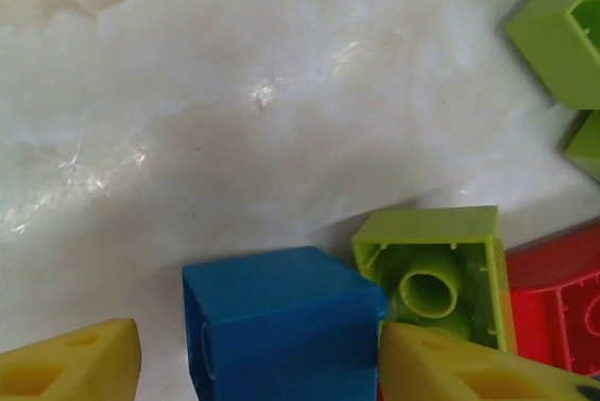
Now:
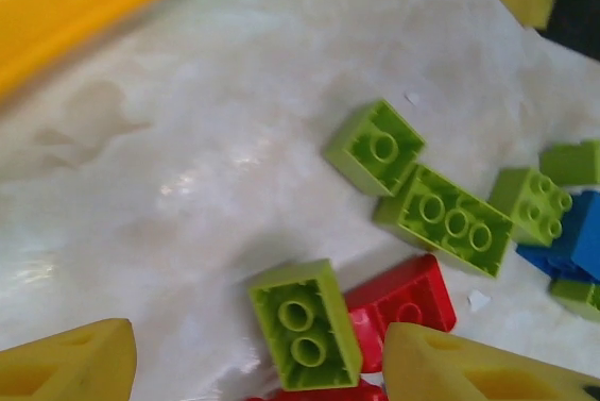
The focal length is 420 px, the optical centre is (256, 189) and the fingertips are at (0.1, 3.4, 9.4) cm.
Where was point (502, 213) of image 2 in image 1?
out of view
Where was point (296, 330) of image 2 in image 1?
[426, 315]
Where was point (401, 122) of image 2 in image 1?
out of view
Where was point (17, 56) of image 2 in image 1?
out of view
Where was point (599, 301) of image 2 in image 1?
out of view
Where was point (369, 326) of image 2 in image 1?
[537, 318]
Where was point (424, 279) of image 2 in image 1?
out of view
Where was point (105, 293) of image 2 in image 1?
[133, 216]
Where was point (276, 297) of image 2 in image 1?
[394, 256]
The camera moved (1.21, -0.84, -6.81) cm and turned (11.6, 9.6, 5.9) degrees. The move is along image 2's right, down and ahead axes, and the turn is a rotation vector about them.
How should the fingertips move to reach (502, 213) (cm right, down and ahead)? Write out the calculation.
Same point in image 1: out of view, so can't triangulate
Depth: about 21.7 cm
Right of the camera: about 12.9 cm
Down from the camera: about 1.2 cm
Offset = (right, down, depth) - fingertips = (12.9, 1.2, 21.7) - (0.1, 3.4, 9.4) = (12.8, -2.2, 12.3) cm
Would closing now pinch that exact spot? no
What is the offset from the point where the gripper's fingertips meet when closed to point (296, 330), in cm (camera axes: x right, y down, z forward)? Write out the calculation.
Same point in image 1: (426, 315)
Lens distortion: small
With the camera's turn undone = (426, 315) rotated by (-11.6, -9.6, -5.9) degrees = (375, 389)
Shift in x = 375 - 296 = 79 px
Pixels from centre = 375 - 256 = 119 px
Depth = (focal length * move right - pixels from centre * move ahead) / shift = (420 * 1.21 - 119 * (-6.81)) / 79 = (508.2 - (-810.39)) / 79 = 1318.59 / 79 = 16.7 cm
Right of the camera = (x - centre x) * depth / focal length = (296 - 256) * 16.7 / 420 = 1.6 cm
Down from the camera = (y - centre y) * depth / focal length = (330 - 189) * 16.7 / 420 = 5.6 cm
Offset = (right, down, depth) - fingertips = (1.6, 5.6, 16.7) - (0.1, 3.4, 9.4) = (1.5, 2.2, 7.3) cm
Would closing now pinch that exact spot? no
